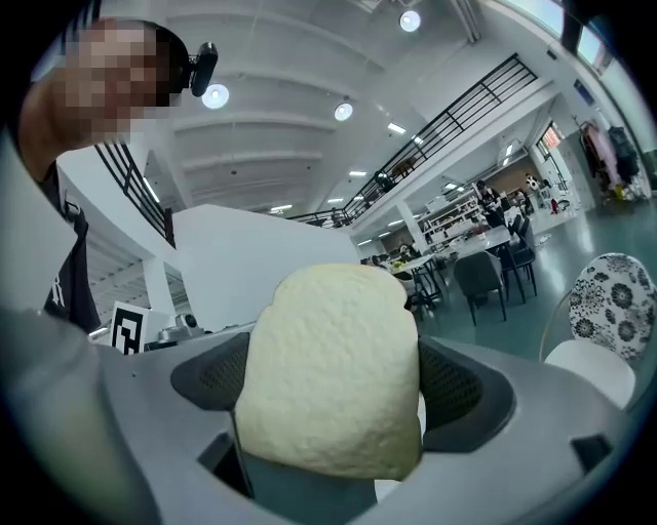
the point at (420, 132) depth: 317 cm
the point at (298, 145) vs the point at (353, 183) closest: the point at (298, 145)
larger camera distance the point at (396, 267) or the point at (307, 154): the point at (307, 154)
